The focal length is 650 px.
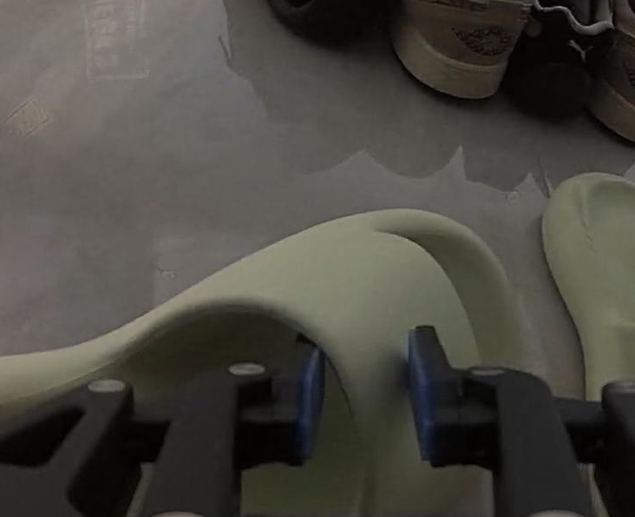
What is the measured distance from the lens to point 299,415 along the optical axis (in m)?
0.102

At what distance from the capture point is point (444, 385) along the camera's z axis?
4.30 inches

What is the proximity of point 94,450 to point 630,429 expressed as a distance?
0.073m

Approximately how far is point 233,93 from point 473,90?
0.507 feet

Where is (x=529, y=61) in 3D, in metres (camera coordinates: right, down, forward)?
(0.142, -0.131, 0.401)

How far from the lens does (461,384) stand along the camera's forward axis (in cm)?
10.8

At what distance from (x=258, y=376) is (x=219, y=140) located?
244 mm

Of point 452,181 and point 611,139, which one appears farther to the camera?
point 611,139

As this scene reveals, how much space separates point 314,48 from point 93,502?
0.370 m

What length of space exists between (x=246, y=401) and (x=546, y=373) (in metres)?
0.229

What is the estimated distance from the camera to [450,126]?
0.392 meters

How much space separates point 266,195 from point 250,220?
0.062ft

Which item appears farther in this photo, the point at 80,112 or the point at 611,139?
the point at 611,139

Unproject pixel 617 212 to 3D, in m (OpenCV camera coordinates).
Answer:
(0.171, -0.023, 0.340)

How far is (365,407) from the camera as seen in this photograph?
0.128m

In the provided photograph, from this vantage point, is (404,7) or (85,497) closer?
(85,497)

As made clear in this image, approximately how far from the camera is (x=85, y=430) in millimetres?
85

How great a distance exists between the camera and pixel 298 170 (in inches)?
13.17

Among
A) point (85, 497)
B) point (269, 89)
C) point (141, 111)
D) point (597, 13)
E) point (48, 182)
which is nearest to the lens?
point (85, 497)

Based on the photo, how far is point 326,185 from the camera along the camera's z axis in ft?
1.097

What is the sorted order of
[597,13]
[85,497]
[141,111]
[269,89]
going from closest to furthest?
[85,497] → [141,111] → [269,89] → [597,13]

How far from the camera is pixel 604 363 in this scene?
285 mm

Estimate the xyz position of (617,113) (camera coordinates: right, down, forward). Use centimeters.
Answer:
(21.9, -10.3, 42.6)
